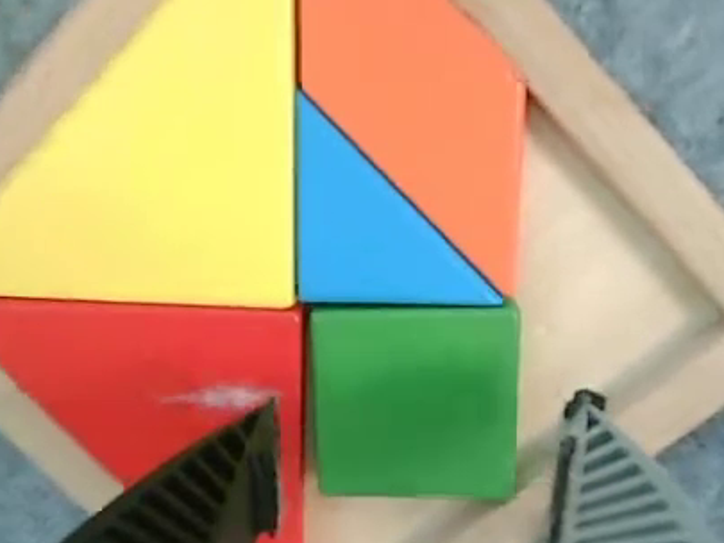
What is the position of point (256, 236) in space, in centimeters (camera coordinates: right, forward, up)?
(-1.8, 13.8, 0.6)

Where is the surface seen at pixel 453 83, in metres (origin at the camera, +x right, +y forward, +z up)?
(0.014, 0.131, 0.030)

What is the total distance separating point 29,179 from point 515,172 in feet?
0.273

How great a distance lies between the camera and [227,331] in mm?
142

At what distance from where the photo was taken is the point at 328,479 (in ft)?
0.481

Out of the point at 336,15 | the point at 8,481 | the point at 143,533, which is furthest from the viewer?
the point at 8,481

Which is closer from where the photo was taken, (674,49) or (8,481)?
(674,49)

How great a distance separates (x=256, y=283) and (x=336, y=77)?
3.7 cm

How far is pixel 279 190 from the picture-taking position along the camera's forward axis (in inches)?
5.36

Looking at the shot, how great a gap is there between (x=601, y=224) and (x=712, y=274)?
0.019 m

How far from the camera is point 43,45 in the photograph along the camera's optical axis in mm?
134

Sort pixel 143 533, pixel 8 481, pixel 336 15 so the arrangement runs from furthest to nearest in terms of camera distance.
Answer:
pixel 8 481 → pixel 336 15 → pixel 143 533

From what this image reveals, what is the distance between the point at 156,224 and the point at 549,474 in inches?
3.25

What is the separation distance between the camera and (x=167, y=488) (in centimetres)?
10.6

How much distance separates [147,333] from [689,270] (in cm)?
9.3

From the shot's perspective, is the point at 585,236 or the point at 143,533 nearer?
the point at 143,533

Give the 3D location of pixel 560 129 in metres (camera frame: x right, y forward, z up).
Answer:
(0.032, 0.136, 0.023)

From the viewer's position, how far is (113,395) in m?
0.147

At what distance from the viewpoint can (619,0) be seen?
0.442 feet

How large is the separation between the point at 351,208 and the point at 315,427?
4.1 centimetres

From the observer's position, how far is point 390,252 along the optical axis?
5.40 inches

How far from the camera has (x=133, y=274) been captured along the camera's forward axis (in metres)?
0.141
